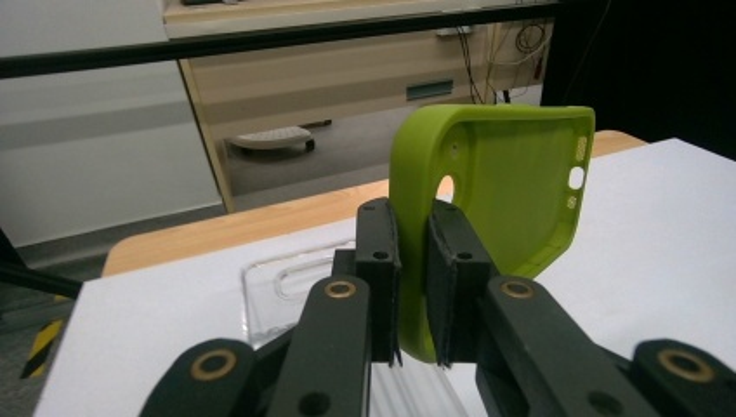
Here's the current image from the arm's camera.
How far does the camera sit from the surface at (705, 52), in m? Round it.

About 1.04 m

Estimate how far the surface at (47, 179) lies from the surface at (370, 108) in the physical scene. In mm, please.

About 1141 mm

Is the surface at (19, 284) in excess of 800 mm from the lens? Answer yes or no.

Yes

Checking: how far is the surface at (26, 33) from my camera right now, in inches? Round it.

About 40 in

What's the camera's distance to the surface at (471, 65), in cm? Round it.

About 152 cm

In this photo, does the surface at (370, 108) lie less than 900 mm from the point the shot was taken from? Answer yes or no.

No

